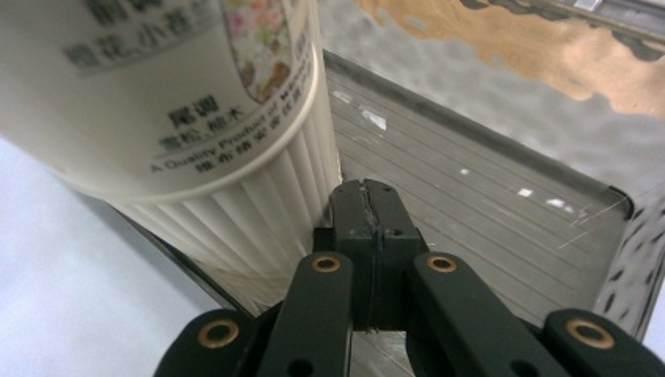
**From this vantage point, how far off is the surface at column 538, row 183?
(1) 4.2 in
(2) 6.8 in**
(2)

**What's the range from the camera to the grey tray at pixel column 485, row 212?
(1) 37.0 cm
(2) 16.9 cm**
(2)

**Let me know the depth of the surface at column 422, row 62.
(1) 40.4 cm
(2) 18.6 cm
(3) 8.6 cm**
(2)

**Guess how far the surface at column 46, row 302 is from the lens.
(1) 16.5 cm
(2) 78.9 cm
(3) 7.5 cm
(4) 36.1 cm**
(1)

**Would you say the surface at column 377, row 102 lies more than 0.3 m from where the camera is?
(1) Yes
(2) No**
(2)

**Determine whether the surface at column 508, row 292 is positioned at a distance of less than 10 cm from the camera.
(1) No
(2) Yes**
(1)

